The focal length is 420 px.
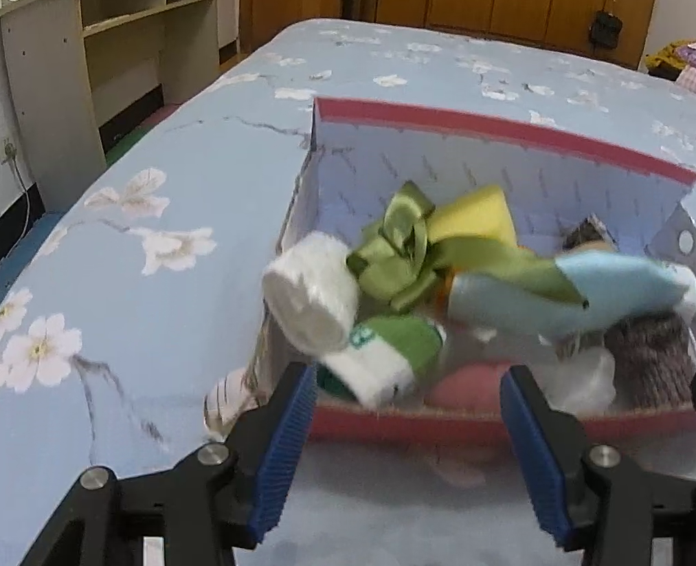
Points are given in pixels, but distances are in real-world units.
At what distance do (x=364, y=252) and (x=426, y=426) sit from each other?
96 mm

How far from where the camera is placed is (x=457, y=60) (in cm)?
77.7

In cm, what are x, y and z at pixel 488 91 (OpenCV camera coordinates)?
(22.5, -31.5, 61.2)

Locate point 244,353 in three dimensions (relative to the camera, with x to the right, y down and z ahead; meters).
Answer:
(-0.056, 0.038, 0.222)

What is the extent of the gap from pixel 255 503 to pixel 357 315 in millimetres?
133

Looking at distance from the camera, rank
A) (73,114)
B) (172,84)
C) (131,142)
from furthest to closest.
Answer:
(172,84), (131,142), (73,114)

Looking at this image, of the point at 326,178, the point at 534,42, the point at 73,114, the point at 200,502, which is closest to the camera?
the point at 200,502

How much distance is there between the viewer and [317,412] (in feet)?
0.539

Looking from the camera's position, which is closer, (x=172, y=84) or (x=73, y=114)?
(x=73, y=114)

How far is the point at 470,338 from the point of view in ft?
0.669

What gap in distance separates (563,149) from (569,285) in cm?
11.9

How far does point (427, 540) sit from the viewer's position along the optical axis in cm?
16.0

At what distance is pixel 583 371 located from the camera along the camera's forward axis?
18.1 cm

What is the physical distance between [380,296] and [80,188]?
1.361m

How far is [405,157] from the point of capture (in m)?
0.257

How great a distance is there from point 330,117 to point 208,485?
0.216 meters

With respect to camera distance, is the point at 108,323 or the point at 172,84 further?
the point at 172,84

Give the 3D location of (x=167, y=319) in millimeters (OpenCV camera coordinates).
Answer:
(-108, 22, 234)

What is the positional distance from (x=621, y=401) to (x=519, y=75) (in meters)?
0.778

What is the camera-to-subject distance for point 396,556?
0.512 feet

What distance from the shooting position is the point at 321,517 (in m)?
0.168

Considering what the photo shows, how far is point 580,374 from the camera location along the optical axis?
180 mm

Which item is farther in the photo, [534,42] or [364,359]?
[534,42]
